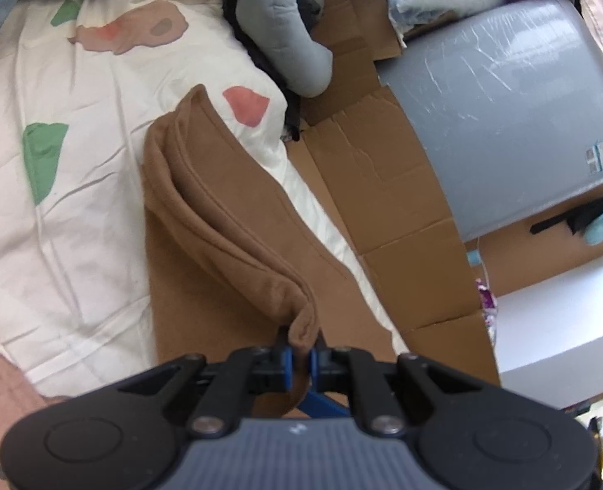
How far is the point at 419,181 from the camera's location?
1.774ft

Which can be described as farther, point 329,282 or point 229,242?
point 329,282

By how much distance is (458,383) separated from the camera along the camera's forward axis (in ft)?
0.229

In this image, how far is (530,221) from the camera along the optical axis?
649mm

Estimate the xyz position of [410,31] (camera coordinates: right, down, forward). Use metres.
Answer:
(0.217, -0.427, 0.466)

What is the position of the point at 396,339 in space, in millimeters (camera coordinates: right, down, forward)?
(192, 189, 570)

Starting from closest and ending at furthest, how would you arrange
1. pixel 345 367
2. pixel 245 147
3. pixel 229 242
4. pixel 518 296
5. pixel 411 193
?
1. pixel 345 367
2. pixel 229 242
3. pixel 245 147
4. pixel 411 193
5. pixel 518 296

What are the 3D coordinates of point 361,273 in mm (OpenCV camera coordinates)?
(111, 52, 553)

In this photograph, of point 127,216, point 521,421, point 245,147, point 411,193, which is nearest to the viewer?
point 521,421

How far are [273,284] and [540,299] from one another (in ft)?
2.666

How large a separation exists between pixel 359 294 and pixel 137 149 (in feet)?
1.220

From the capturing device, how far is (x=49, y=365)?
138 mm

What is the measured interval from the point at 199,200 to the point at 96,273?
103 millimetres

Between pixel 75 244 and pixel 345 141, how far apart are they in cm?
53.0

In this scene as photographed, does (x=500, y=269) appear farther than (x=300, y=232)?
Yes

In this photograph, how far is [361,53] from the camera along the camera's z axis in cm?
49.9

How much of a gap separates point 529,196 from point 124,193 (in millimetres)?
661

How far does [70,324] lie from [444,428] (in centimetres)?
22.3

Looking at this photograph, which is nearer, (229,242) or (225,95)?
(229,242)

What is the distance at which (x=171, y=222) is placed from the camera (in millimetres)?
178

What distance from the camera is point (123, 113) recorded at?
0.737ft

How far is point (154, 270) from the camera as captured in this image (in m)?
0.200

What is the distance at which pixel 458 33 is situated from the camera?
45.3cm
